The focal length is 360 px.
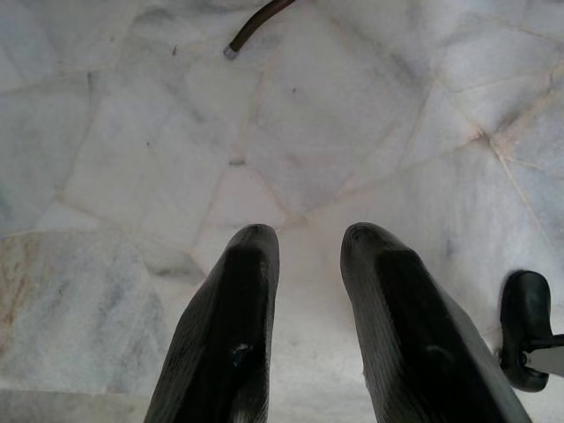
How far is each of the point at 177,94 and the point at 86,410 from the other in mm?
664

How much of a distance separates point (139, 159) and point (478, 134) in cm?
67.2

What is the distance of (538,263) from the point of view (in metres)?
0.620

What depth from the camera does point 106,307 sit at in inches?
28.25

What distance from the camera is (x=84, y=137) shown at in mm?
804

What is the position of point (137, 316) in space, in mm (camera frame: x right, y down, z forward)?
(-292, 209, 705)

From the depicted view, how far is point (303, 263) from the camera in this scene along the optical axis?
2.195 ft

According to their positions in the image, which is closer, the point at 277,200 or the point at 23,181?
the point at 277,200

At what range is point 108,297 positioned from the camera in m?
0.719

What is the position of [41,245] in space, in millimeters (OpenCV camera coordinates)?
(-524, 74, 764)

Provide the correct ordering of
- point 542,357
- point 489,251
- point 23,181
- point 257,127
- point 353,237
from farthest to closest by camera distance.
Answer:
point 23,181 → point 257,127 → point 489,251 → point 542,357 → point 353,237

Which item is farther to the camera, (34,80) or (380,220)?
(34,80)

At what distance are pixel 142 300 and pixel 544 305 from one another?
2.369ft

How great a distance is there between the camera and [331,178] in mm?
679

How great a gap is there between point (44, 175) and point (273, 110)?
1.796ft

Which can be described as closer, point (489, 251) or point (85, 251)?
point (489, 251)

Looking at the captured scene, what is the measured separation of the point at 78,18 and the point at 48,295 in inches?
25.12

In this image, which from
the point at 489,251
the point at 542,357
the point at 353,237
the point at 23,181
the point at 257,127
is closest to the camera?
the point at 353,237

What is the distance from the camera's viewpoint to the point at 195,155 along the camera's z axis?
0.724 m

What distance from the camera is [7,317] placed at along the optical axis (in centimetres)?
74.9

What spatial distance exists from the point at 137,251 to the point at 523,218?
731 mm

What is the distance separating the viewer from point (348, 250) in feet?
0.316

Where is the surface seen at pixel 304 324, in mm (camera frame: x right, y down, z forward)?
(35, 209, 657)
